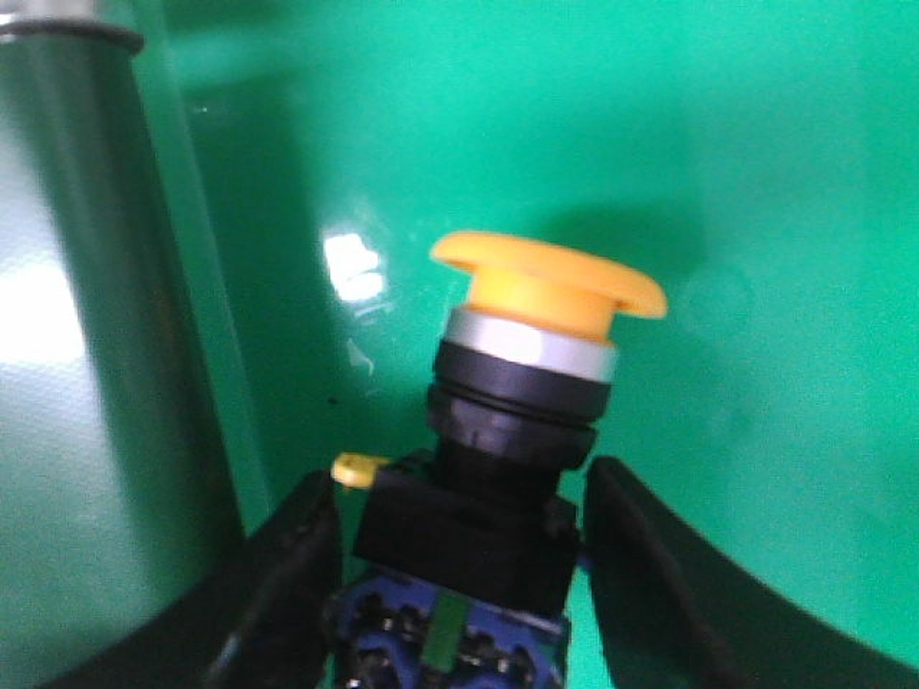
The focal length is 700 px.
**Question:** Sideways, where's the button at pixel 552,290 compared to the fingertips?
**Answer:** Right 12 millimeters

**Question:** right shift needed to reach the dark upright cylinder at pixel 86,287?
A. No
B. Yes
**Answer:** A

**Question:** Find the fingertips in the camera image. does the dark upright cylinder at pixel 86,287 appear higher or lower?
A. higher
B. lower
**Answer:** A

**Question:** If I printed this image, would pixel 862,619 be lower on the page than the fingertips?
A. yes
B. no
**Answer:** A

